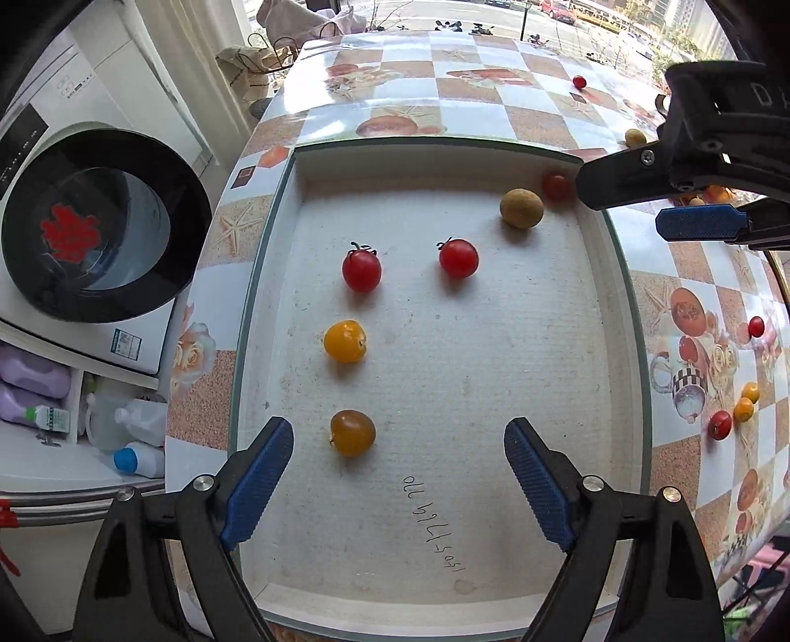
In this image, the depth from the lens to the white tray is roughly 161 millimetres.
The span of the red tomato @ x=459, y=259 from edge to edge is 21 millimetres.
